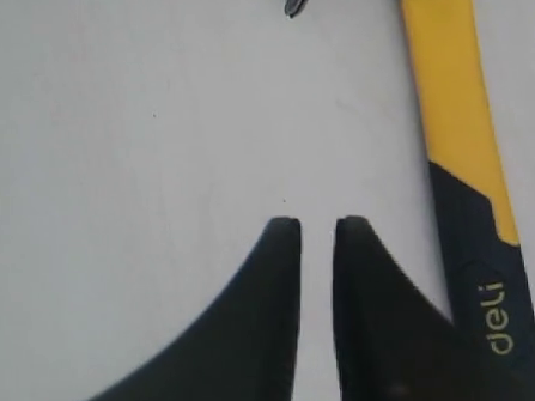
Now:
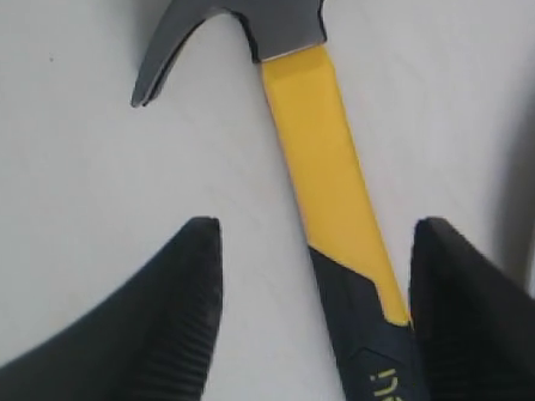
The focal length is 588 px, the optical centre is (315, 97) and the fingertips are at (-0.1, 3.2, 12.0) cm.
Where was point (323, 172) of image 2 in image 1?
[450, 89]
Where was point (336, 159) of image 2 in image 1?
[464, 79]
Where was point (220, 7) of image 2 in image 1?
out of view
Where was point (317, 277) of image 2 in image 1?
[434, 189]
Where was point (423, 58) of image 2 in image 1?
out of view
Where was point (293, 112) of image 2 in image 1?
[427, 31]
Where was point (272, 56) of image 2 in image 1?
out of view
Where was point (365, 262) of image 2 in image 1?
[482, 181]
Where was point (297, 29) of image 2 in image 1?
out of view
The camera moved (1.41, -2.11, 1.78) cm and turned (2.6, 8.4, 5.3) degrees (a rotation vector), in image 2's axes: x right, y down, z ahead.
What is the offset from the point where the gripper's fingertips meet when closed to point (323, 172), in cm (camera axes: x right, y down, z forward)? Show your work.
Same point in image 1: (450, 89)
Lens distortion: small
Corrected for the turn = (450, 89) rotated by (-2.6, -8.4, -5.3) degrees = (362, 107)
Parallax in y = 107 − 172 = -65 px
Pixels from centre = 107 − 97 = 10 px
Depth = (focal length × move down − pixels from centre × move ahead) / parallax = (588 × (-2.11) − 10 × 1.78) / (-65) = (-1240.68 − 17.8) / (-65) = -1258.48 / (-65) = 19.4 cm
Right of the camera = (x − centre x) × depth / focal length = (323 − 315) × 19.4 / 588 = 0.3 cm
Down from the camera = (y − centre y) × depth / focal length = (172 − 97) × 19.4 / 588 = 2.5 cm
Offset = (right, down, depth) − fingertips = (0.3, 2.5, 19.4) − (-0.1, 3.2, 12.0) = (0.4, -0.7, 7.4) cm
Would closing now pinch that exact spot? no
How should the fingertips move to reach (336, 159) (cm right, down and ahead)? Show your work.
Same point in image 1: (464, 79)
Lens distortion: small
Corrected for the turn = (464, 79) rotated by (-2.6, -8.4, -5.3) degrees = (374, 96)
Parallax in y = 96 − 159 = -63 px
Pixels from centre = 96 − 97 = -1 px
Depth = (focal length × move down − pixels from centre × move ahead) / parallax = (588 × (-2.11) − (-1) × 1.78) / (-63) = (-1240.68 − (-1.78)) / (-63) = -1238.9 / (-63) = 19.7 cm
Right of the camera = (x − centre x) × depth / focal length = (336 − 315) × 19.7 / 588 = 0.7 cm
Down from the camera = (y − centre y) × depth / focal length = (159 − 97) × 19.7 / 588 = 2.1 cm
Offset = (right, down, depth) − fingertips = (0.7, 2.1, 19.7) − (-0.1, 3.2, 12.0) = (0.8, -1.1, 7.7) cm
Would closing now pinch that exact spot? no
